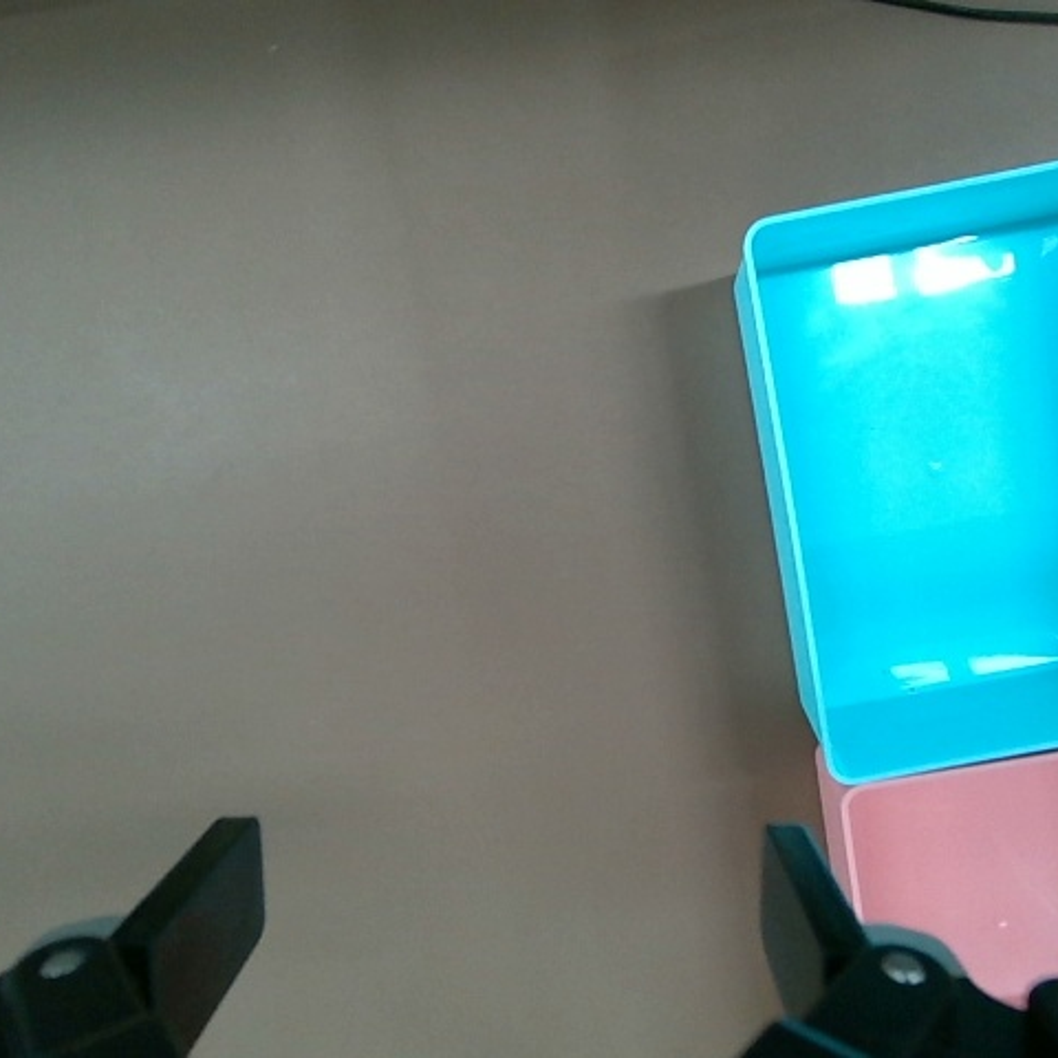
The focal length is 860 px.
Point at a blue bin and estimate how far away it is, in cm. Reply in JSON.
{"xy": [984, 369], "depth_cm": 56.9}
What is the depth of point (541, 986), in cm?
61.9
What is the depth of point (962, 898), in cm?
60.3
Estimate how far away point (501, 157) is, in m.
0.562
